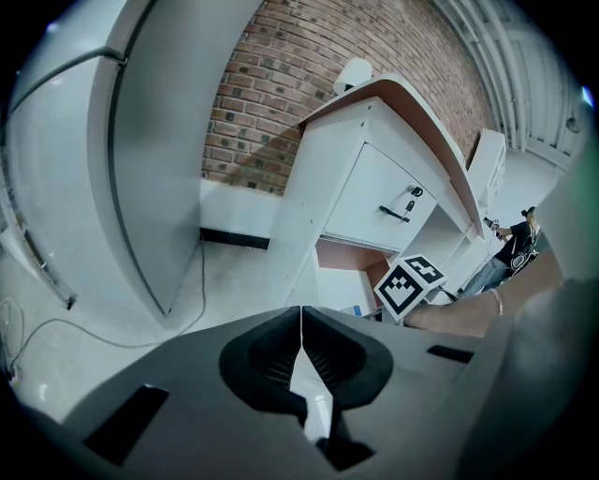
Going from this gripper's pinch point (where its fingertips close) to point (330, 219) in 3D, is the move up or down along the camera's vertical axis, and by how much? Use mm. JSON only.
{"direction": "up", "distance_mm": 92}

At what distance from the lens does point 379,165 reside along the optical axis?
0.23 m

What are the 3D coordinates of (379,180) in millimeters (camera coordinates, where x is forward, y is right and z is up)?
(248, 159, 115)

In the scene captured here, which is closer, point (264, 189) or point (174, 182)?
point (174, 182)

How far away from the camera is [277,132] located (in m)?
0.60

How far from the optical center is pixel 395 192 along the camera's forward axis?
27.1 centimetres

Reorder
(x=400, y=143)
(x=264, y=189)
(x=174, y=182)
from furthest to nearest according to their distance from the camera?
1. (x=264, y=189)
2. (x=174, y=182)
3. (x=400, y=143)

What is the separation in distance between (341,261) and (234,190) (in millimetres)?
638

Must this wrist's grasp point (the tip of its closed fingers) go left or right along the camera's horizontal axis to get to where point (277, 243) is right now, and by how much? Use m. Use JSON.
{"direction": "left", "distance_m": 0.112}

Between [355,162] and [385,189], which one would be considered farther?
[385,189]

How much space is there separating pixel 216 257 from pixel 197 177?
0.43 m

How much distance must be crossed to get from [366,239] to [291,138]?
63.2cm

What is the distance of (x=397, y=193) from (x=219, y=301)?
30.22 inches

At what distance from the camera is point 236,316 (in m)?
0.56

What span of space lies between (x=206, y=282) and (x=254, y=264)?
0.28m

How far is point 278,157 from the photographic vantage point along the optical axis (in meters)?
0.68

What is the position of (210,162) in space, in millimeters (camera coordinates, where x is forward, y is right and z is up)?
(603, -458, 389)

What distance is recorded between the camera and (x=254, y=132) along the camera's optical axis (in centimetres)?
58.1

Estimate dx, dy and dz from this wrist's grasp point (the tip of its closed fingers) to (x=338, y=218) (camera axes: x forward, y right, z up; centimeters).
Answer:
(17.5, 7.2, 9.4)

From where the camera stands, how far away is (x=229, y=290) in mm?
630

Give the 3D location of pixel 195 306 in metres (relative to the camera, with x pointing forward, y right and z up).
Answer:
(0.507, -0.461, -0.299)

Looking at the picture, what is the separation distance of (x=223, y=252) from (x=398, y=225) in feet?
2.77

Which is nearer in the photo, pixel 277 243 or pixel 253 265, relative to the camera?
pixel 277 243

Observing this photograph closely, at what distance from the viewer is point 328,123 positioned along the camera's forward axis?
0.33 metres

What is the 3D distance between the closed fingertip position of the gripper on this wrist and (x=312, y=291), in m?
0.21

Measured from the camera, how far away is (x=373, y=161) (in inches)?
8.84

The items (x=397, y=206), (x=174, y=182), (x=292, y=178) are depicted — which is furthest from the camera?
(x=292, y=178)
